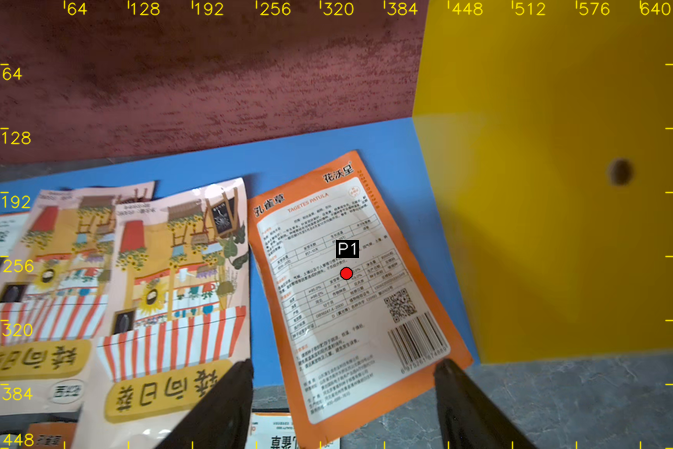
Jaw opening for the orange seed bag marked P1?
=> 10.8 cm.
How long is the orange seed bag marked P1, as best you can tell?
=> 17.2 cm.
